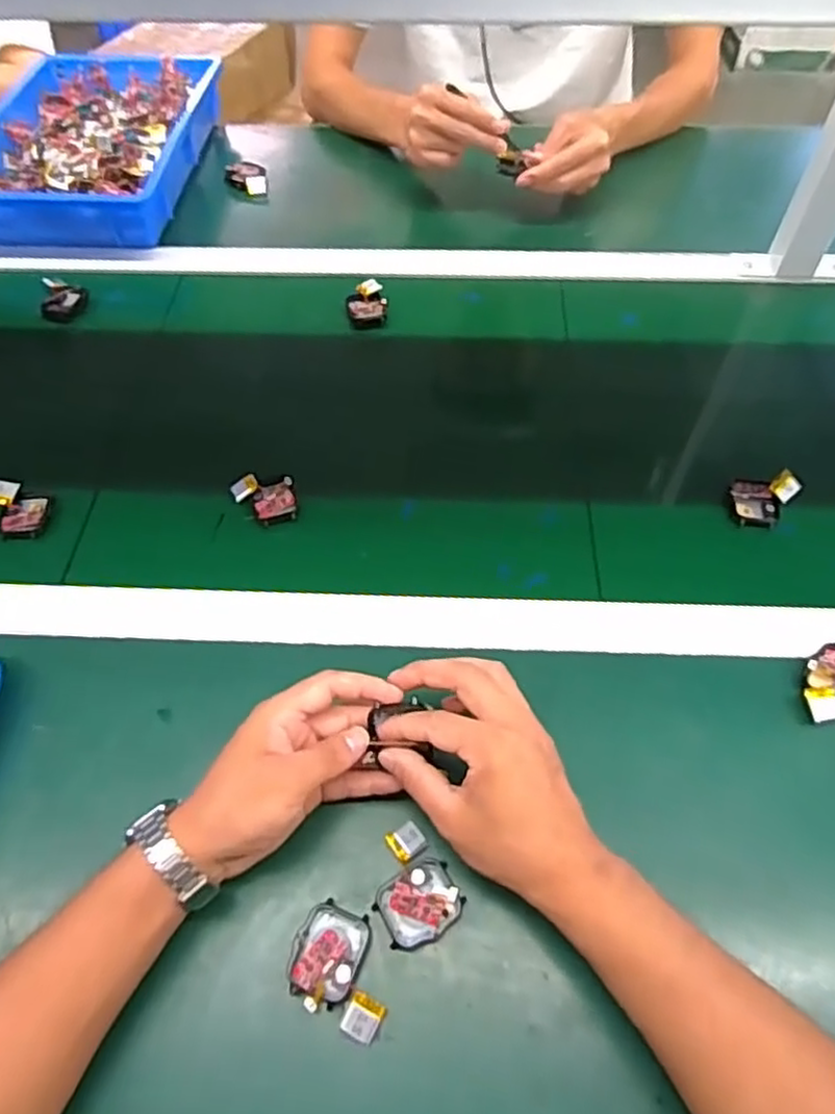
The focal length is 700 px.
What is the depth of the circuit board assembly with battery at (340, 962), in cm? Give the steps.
Opposite edges: (330, 899), (358, 1043)
Real span ≈ 8.2 cm
Span in the image = √((358 − 330)² + (1043 − 899)²) = 147 px
Distance = focal length × real span / span in the image = 700 × 8.2 / 147 = 39.0 cm
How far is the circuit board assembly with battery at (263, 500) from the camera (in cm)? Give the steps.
Opposite edges: (231, 497), (297, 497)
Real span ≈ 5.4 cm
Span in the image = 297 − 231 = 66 px
Distance = focal length × real span / span in the image = 700 × 5.4 / 66 = 57.3 cm
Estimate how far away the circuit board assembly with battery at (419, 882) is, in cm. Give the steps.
Opposite edges: (385, 837), (440, 938)
Real span ≈ 6.8 cm
Span in the image = √((440 − 385)² + (938 − 837)²) = 115 px
Distance = focal length × real span / span in the image = 700 × 6.8 / 115 = 41.4 cm
